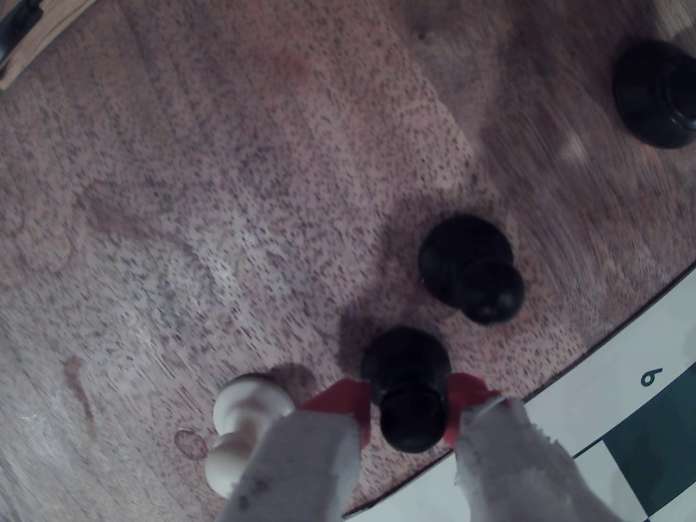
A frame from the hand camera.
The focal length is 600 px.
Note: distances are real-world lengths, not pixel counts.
How far are point (643, 235) and point (651, 127) from each other? Reply in plain English. It comes to 25 millimeters.
Let me check the distance from point (271, 157) to point (180, 256). Reply in plain English. About 28 millimeters apart.
Camera-to-point (82, 350) range? Reply in plain English. It's roughly 127 millimeters from the lens.
What's the z-distance of point (180, 256) from the camera? Reply in plain English. I'd estimate 121 millimeters.
What's the length of the vector from point (305, 190) to point (431, 188)? Reply in plain English. Best guess: 25 millimeters.
If I'm looking through this camera, how far away is point (431, 188)? Reply in plain English. Depth: 117 millimeters.
Say the depth of point (643, 235). Reply in plain English. 117 millimeters.
Give me the depth of point (271, 157). Reply in plain English. Depth: 117 millimeters.
